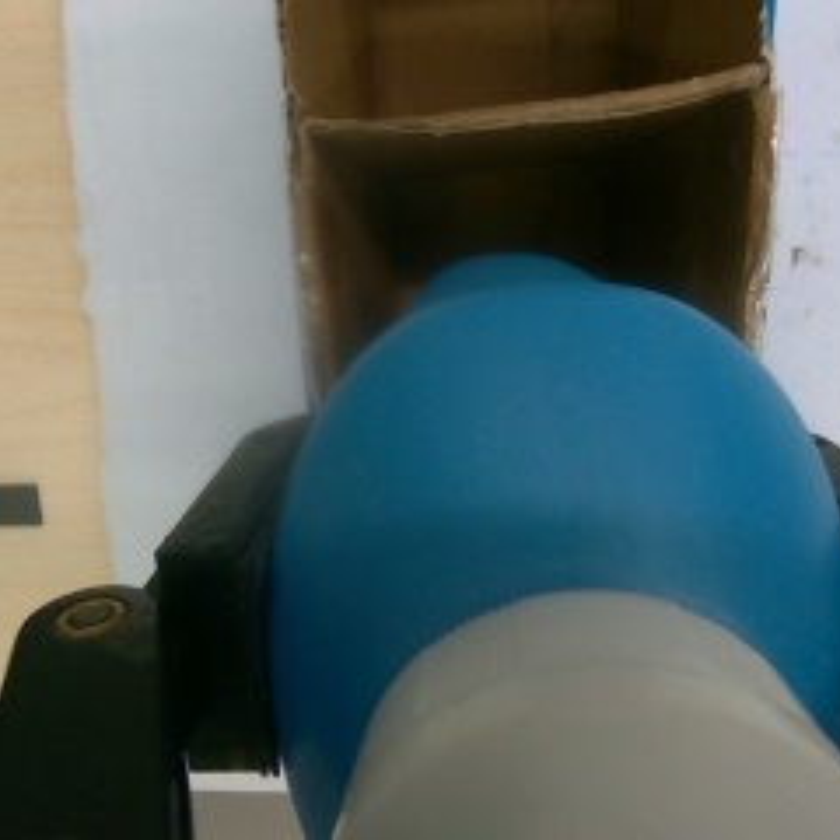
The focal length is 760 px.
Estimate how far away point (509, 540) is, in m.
0.07
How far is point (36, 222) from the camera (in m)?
0.34
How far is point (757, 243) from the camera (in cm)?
16.0
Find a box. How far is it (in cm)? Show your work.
Position in the image: (551, 127)
Endpoints: (292, 198), (770, 167)
Size in pixels = √((770 - 292)² + (198 - 167)²) = 479 px
Actual size ≈ 9.9 cm
Depth = focal length × actual size / size in pixels = 760 × 9.9 / 479 = 15.7 cm
